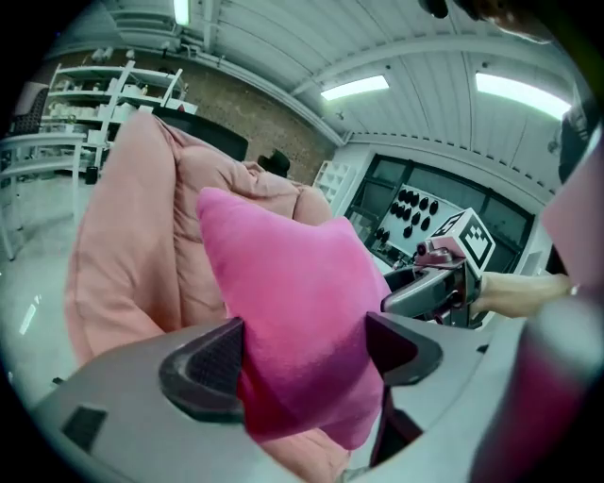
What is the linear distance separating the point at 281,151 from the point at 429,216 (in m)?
3.431

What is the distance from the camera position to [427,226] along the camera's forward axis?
219.5 centimetres

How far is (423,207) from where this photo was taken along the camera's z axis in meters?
2.254

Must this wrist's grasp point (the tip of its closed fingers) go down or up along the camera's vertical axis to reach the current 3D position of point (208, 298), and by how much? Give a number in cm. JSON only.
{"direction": "down", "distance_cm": 6.4}

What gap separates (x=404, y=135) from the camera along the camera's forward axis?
2112mm

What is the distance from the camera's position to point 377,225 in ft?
9.508

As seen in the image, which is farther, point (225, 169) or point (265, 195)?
point (265, 195)

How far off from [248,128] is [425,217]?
3.935 metres

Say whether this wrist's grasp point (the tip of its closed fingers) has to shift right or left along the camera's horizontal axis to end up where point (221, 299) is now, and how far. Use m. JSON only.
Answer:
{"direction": "left", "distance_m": 0.208}

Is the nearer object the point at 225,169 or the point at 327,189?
the point at 225,169

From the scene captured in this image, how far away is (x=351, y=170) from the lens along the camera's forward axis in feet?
9.689

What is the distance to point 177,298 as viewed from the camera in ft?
0.665

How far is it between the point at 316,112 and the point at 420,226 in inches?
136.96

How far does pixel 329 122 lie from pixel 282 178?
3952mm

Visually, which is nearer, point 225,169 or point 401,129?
point 225,169

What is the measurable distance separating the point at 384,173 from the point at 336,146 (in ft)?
5.268

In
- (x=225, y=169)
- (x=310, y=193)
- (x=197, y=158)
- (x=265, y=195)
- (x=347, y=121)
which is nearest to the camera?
(x=197, y=158)

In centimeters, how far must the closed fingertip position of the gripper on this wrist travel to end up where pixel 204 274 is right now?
27.4

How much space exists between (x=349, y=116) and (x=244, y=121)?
2230mm

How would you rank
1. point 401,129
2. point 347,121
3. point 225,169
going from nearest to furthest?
1. point 225,169
2. point 401,129
3. point 347,121

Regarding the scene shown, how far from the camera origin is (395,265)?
8.114 ft

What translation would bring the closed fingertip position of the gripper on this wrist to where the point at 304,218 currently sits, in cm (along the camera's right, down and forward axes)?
(-1.1, -14.8, 38.6)

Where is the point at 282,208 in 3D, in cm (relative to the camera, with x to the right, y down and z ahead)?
(-6.9, -11.0, 42.2)

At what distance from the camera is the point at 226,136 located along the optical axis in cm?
53.6

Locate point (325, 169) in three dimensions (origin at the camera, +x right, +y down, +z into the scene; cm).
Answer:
(51.9, -199.5, 347.1)

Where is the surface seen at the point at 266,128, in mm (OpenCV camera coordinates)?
(-836, -2521, 2526)

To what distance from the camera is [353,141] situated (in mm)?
3107
